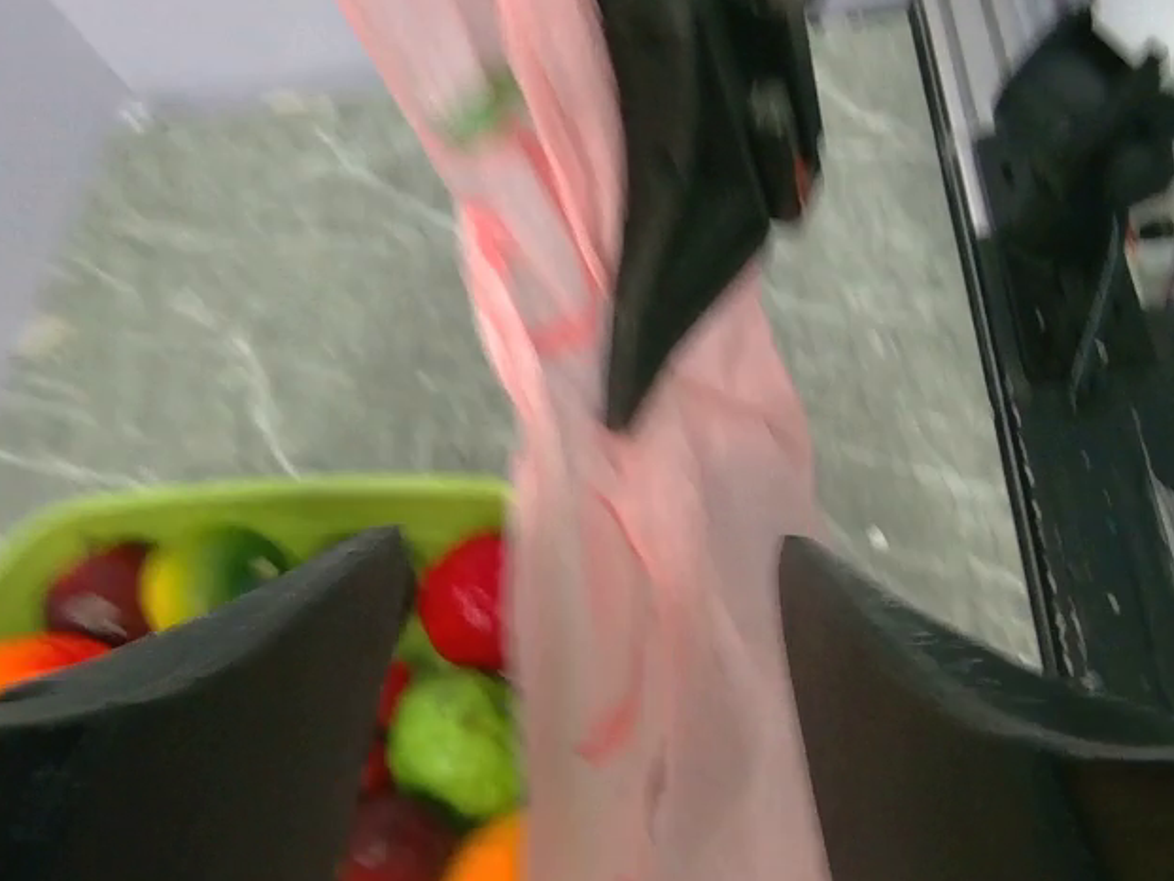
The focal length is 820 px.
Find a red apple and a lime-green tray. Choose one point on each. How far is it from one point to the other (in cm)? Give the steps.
Red apple: pixel (93, 596), depth ≈ 43.9 cm
Lime-green tray: pixel (305, 515), depth ≈ 46.0 cm
Gap across the image ≈ 11.6 cm
Depth gap = 46.0 - 43.9 = 2.1 cm
Total distance = √(gap across the image² + depth gap²) = √(11.6² + 2.1²) = 11.8 cm
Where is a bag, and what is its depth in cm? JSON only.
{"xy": [473, 57], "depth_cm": 18.4}
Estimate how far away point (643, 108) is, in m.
0.198
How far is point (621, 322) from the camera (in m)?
0.229
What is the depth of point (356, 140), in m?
0.674
